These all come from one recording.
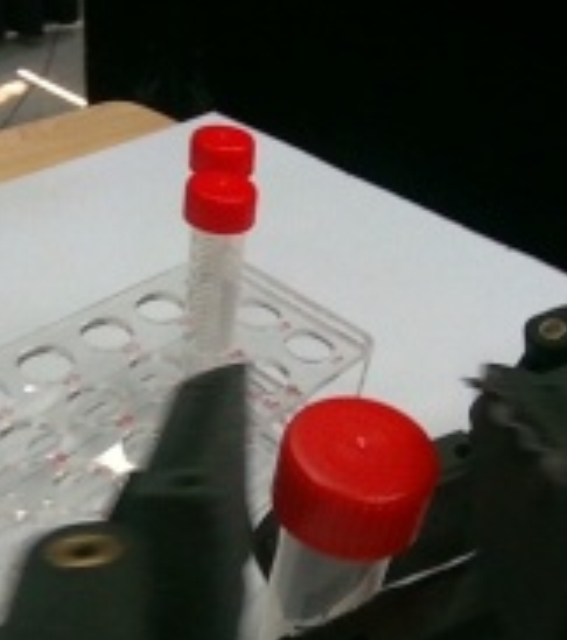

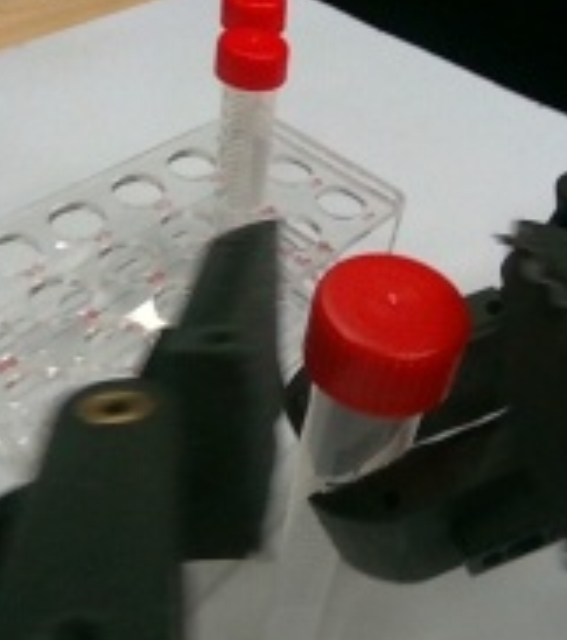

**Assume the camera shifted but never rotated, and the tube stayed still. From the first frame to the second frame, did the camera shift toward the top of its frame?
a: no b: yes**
a

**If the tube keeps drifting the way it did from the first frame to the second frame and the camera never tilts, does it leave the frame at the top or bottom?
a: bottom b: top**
b

